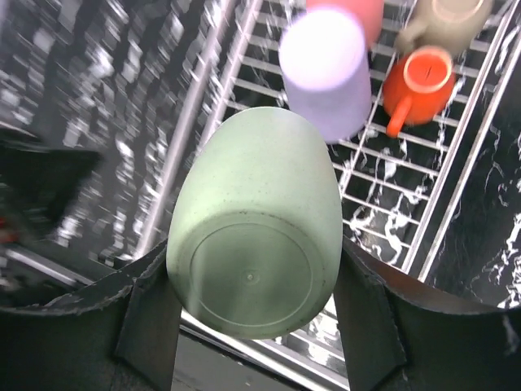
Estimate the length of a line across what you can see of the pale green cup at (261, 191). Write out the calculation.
Real size ~ 9.9 cm
Endpoints: (241, 337), (274, 108)
Size in pixels = sqrt((274 - 241)**2 + (337 - 108)**2) = 231 px
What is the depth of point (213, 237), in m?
0.09
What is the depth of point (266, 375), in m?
0.41
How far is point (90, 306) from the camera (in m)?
0.07
